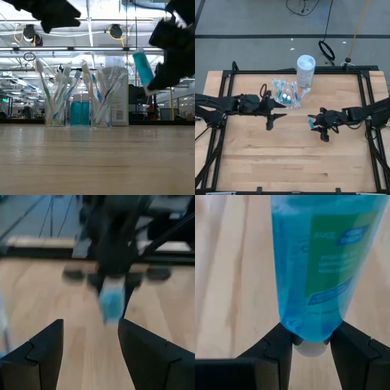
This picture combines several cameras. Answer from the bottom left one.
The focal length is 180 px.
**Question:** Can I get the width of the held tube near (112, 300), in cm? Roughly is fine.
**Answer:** 4cm.

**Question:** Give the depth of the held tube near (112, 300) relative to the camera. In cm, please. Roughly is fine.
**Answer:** 28cm.

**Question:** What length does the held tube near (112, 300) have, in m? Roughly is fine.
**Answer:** 0.08m.

